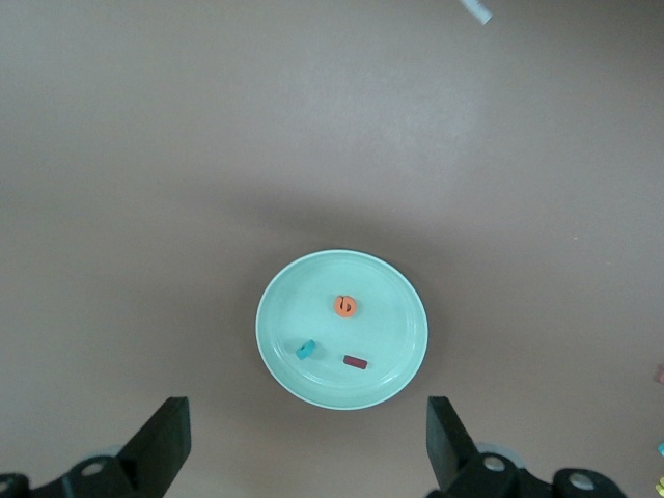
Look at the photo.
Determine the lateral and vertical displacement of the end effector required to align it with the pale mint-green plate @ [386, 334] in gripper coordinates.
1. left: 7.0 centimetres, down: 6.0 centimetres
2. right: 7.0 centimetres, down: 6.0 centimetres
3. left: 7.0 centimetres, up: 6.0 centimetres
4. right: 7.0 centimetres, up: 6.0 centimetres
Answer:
2. right: 7.0 centimetres, down: 6.0 centimetres
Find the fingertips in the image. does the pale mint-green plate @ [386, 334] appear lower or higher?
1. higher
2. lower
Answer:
1. higher
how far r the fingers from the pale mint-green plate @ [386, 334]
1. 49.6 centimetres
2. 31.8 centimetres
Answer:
2. 31.8 centimetres
